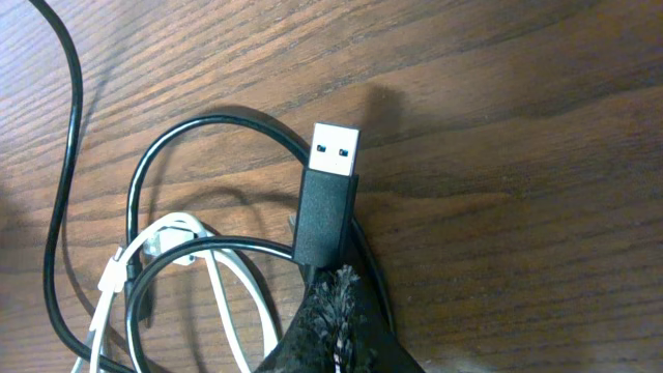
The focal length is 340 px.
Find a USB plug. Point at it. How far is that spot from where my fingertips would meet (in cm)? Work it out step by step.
Where the fingertips would meet: at (327, 308), depth ≈ 9.5 cm
USB plug: at (327, 190), depth ≈ 8.6 cm
Forward = object depth − fingertip depth = 8.6 − 9.5 = -0.9 cm
Right of the fingertips ≈ 0.0 cm
Down from the fingertips ≈ -3.4 cm
Straight-line distance = √(forward² + right² + down²) = √((-0.9)² + 0.0² + (-3.4)²) = 3.5 cm
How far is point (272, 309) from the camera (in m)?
0.126
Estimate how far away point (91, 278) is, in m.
0.170
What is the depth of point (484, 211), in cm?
10.0
